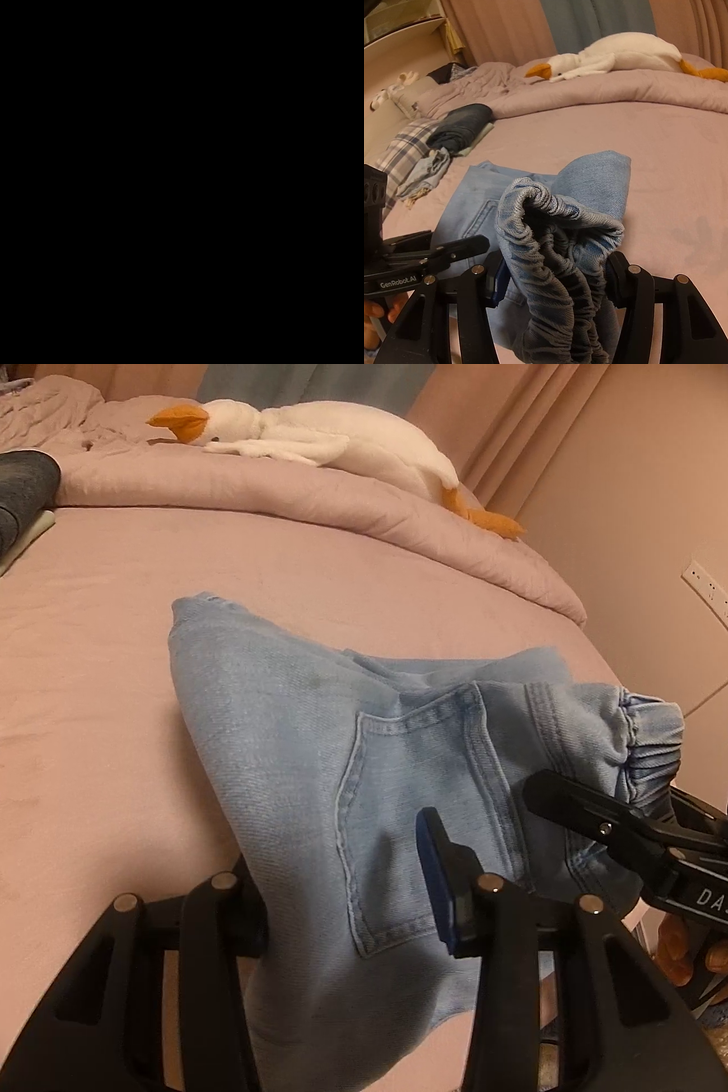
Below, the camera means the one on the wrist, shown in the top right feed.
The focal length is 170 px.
Q1. Which lies at a shorter distance from the camera: point (416, 253) or the white plush goose @ (627, 56)?
A1. point (416, 253)

Q2. Find the depth of the gathered elastic waistband @ (556, 224). Give it in centimetres. Roughly is fine.
A2. ~9 cm

Q3. Is point (649, 111) further away from the camera than point (589, 182)? Yes or no?
A3. yes

Q4. Please tell me the depth of point (557, 340) as seen from the camera. Give it in centimetres. Roughly is fine.
A4. ~6 cm

Q5. Point (442, 232) — depth? Give it in centimetres. Roughly is fine.
A5. ~16 cm

